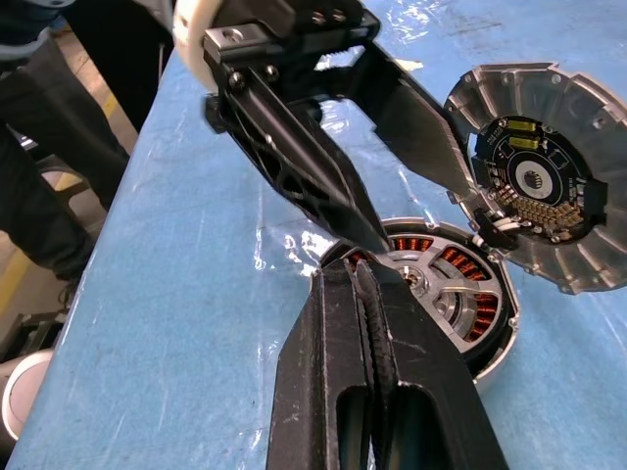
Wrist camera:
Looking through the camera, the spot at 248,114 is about 13 cm away.
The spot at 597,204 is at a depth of 12 cm.
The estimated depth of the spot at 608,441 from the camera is 15 cm.
